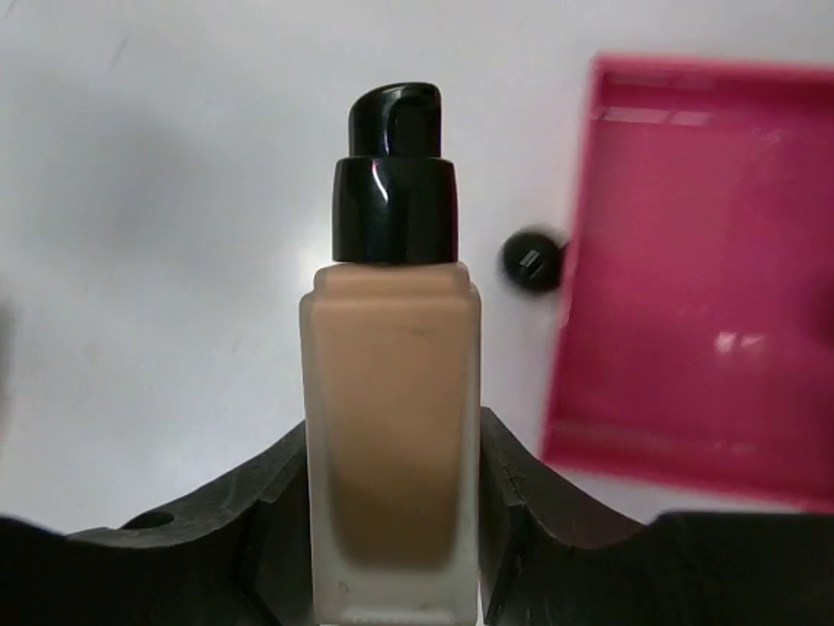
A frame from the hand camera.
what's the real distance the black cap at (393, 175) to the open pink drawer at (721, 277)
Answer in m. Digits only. 0.208
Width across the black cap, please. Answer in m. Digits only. 0.023
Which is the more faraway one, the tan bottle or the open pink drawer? open pink drawer
